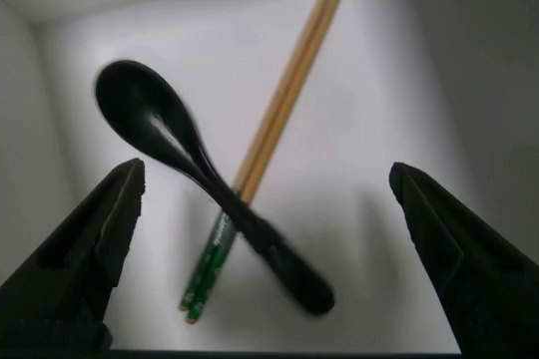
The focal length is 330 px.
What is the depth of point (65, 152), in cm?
19.0
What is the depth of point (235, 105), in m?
0.199
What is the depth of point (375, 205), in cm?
19.0
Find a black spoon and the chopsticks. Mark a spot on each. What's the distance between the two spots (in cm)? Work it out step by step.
Black spoon: at (207, 184), depth ≈ 18.3 cm
Chopsticks: at (292, 95), depth ≈ 19.6 cm
Gap in the image plane ≈ 7.3 cm
Depth gap = 19.6 - 18.3 = 1.3 cm
Straight-line distance = sqrt(gap in the image plane^2 + depth gap^2) = sqrt(7.3^2 + 1.3^2) = 7.4 cm
